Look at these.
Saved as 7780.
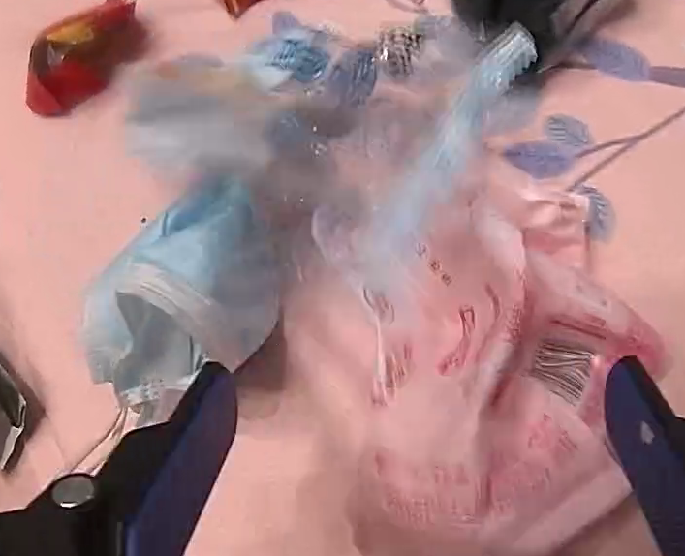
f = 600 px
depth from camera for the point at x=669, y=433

83 mm.

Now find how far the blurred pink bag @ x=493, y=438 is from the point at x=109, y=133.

236 mm.

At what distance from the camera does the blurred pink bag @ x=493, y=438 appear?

156 mm.

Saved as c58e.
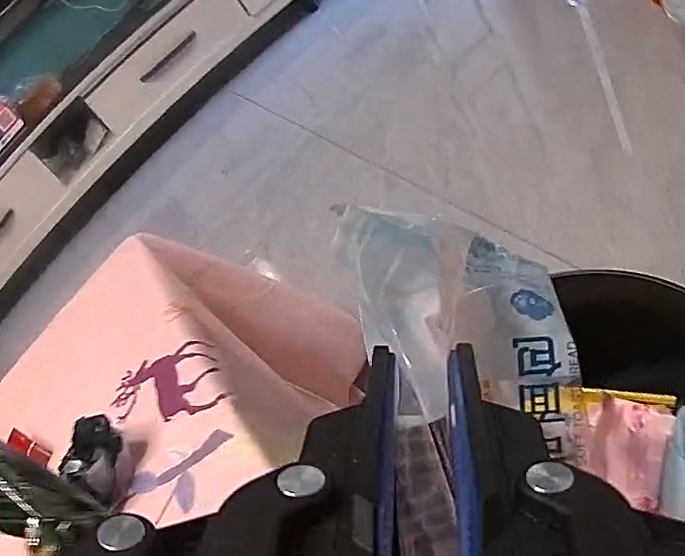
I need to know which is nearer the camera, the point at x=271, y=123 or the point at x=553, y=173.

The point at x=553, y=173.

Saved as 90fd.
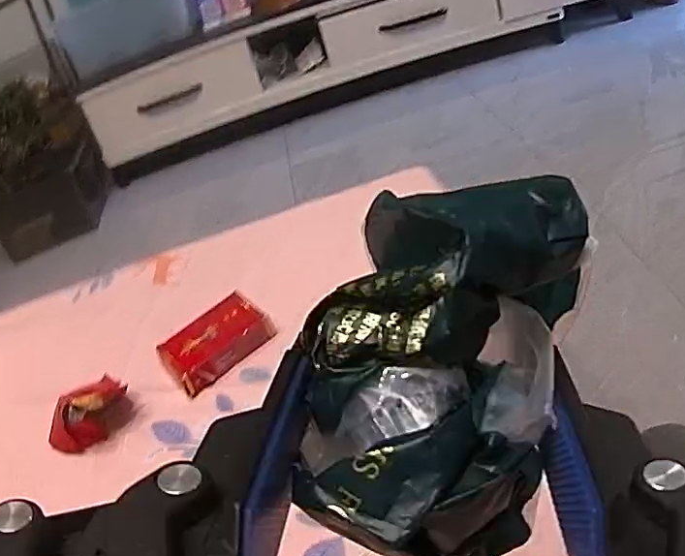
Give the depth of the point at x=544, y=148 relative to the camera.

1416 mm.

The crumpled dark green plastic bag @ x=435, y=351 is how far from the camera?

106 mm.

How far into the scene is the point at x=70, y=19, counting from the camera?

1777 mm.

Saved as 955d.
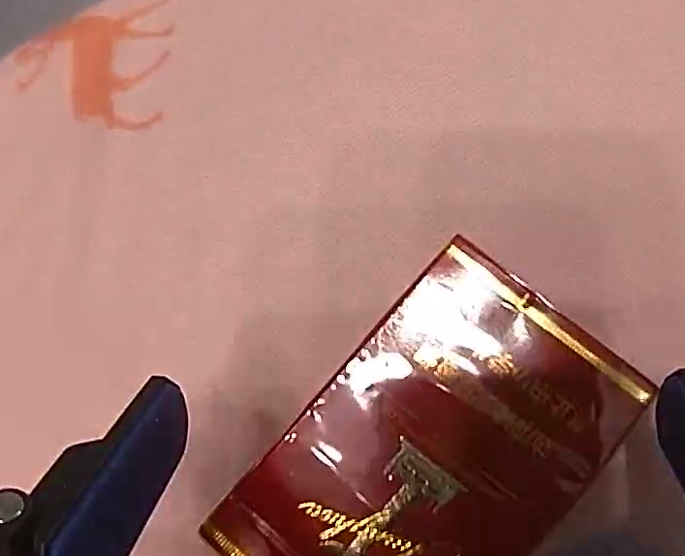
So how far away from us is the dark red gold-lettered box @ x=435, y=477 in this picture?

117 mm.

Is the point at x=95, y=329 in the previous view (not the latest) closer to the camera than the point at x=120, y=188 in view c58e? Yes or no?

Yes.

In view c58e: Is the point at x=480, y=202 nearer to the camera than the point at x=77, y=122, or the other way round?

The point at x=480, y=202.

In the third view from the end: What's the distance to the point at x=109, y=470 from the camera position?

398 mm.

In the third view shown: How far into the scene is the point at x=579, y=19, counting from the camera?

1995 mm.

